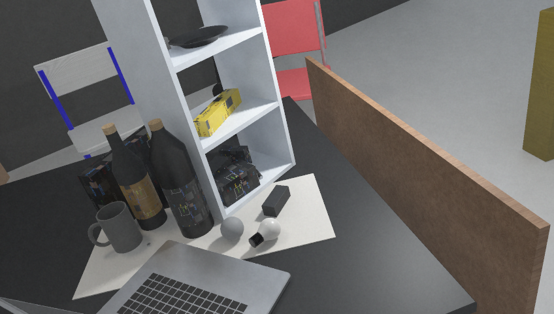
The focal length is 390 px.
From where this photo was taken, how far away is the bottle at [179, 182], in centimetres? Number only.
90.6
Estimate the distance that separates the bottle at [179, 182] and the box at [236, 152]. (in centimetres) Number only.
30.1
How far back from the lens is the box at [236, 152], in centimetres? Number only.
118.0
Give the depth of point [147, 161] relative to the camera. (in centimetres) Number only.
114.8
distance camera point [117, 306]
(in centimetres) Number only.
83.7
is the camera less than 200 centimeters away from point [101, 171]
Yes
